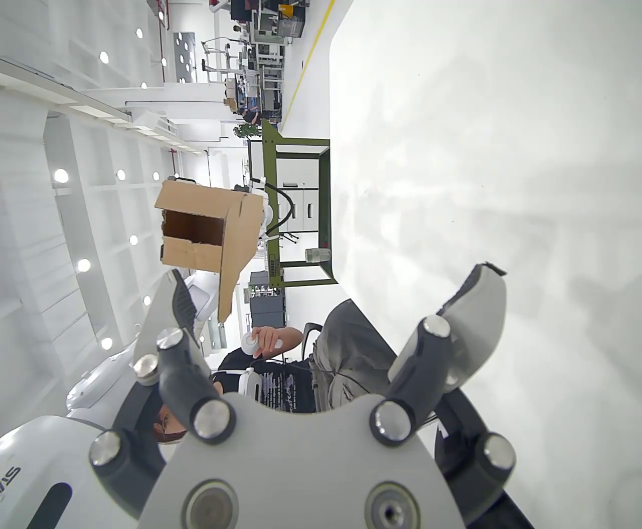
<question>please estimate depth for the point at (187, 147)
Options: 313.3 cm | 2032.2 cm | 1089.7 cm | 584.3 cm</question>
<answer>584.3 cm</answer>
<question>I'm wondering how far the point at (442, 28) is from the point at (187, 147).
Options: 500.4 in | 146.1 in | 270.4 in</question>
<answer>270.4 in</answer>
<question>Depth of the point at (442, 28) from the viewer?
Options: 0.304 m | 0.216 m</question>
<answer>0.216 m</answer>
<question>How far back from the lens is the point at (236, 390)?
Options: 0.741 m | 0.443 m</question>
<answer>0.741 m</answer>
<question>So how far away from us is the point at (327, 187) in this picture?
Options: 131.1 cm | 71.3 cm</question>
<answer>131.1 cm</answer>
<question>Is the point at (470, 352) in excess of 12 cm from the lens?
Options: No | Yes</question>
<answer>No</answer>
